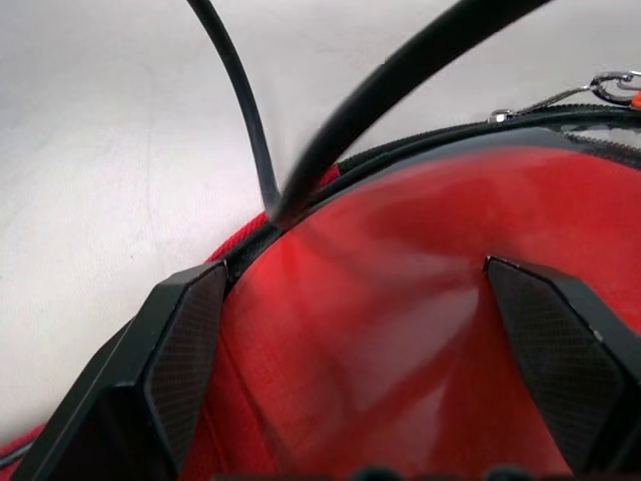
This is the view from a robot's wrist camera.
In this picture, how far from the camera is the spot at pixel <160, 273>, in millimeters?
That's 113 mm.
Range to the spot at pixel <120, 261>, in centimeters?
Looks like 11.4 cm.
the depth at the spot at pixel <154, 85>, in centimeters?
The spot at pixel <154, 85> sits about 14.2 cm away.
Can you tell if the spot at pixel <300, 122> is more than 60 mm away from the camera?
Yes
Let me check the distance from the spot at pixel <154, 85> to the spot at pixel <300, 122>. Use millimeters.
My estimate is 56 mm.
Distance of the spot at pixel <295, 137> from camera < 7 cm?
No
